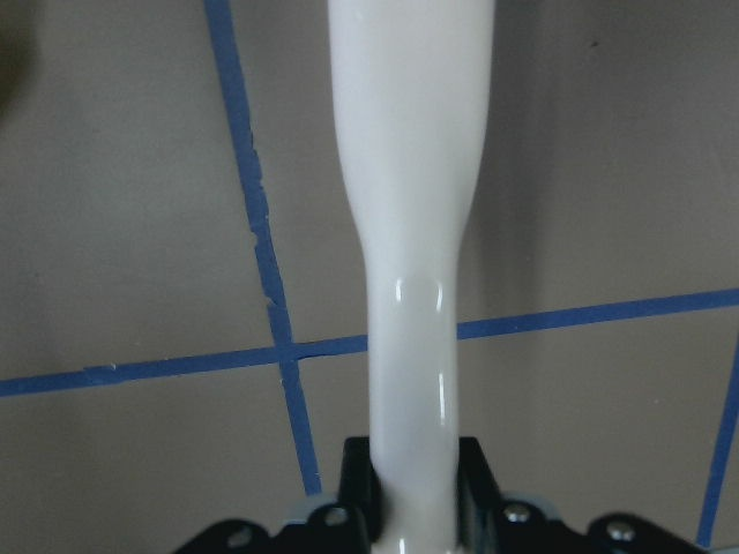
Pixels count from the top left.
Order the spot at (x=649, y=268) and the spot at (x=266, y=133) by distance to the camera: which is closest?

It's the spot at (x=266, y=133).

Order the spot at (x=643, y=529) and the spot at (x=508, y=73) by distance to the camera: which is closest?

It's the spot at (x=643, y=529).

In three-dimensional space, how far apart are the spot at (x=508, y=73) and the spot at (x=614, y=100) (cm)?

roughly 5.0 cm

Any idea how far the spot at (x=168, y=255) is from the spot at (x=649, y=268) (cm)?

The distance is about 23.6 cm.

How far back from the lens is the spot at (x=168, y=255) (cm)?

Depth: 25.0 cm.

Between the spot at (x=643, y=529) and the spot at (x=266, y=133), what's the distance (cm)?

Somewhere around 19.6 cm.

